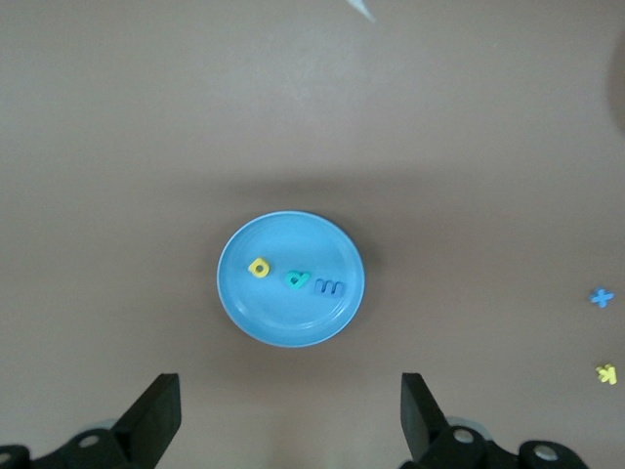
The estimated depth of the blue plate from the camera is 52.4 centimetres.
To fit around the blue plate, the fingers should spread 19.8 centimetres.
